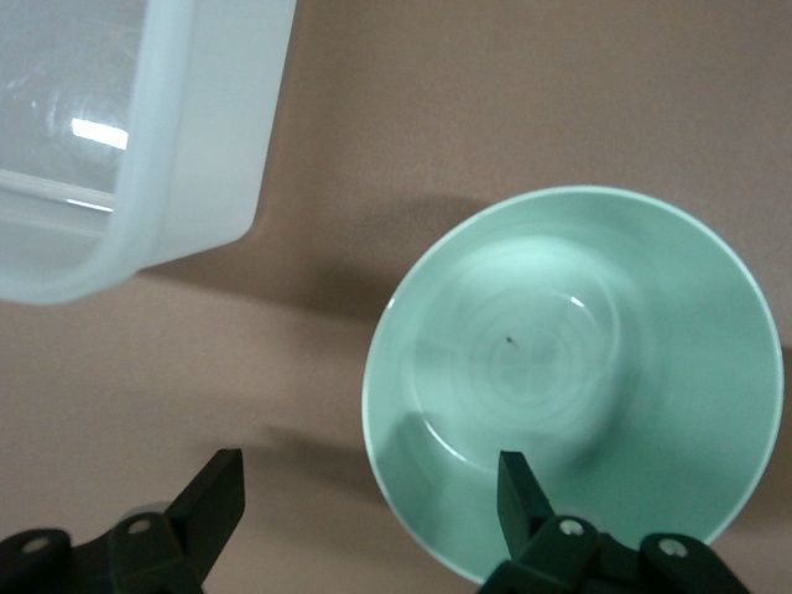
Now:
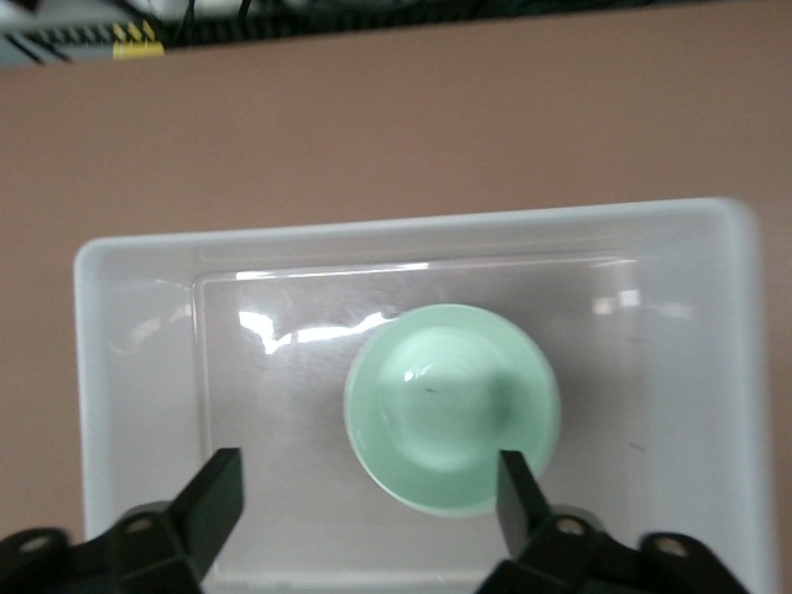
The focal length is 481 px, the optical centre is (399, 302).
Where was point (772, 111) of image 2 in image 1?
out of view
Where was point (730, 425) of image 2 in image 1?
out of view
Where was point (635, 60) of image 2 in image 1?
out of view
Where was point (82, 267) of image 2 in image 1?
out of view
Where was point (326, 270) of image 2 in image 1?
out of view
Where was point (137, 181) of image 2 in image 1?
out of view
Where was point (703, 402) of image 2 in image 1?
out of view
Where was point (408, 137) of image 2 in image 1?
out of view
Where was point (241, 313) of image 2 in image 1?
out of view
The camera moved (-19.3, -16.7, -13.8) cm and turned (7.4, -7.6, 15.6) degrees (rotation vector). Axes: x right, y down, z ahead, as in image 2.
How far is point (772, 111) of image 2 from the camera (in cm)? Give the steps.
Match in image 1: out of view, so can't triangulate
Estimated depth: about 31.0 cm
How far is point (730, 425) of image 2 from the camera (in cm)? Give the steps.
Match in image 1: out of view, so can't triangulate
Estimated depth: about 22.7 cm
